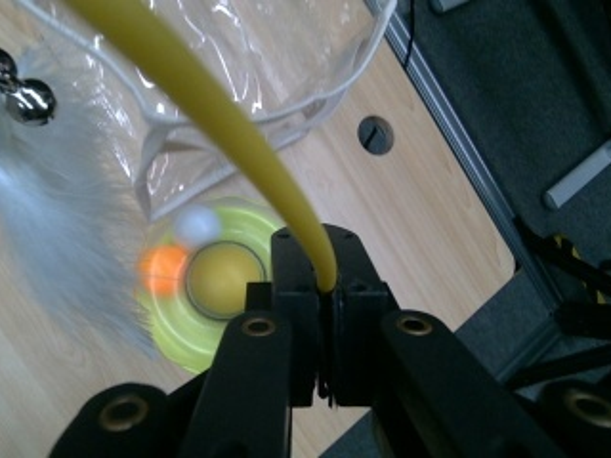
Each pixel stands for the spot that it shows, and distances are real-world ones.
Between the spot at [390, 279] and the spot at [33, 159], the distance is 15.4 in.
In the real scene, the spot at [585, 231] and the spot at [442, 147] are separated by 54.8 in, point to point.
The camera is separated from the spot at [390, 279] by 19.4 in.
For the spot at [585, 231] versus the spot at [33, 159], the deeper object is the spot at [585, 231].
